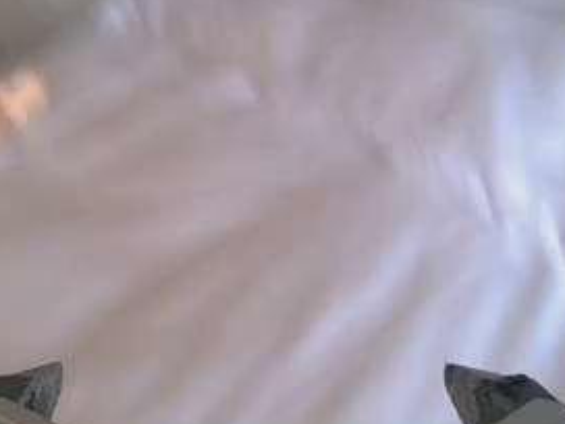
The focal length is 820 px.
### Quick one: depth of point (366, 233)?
578 mm.

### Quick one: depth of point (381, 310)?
508 mm.

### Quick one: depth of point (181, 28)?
1227 mm.

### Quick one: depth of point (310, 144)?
731 mm.

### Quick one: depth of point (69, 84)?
1288 mm.

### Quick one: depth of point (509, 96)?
593 mm.

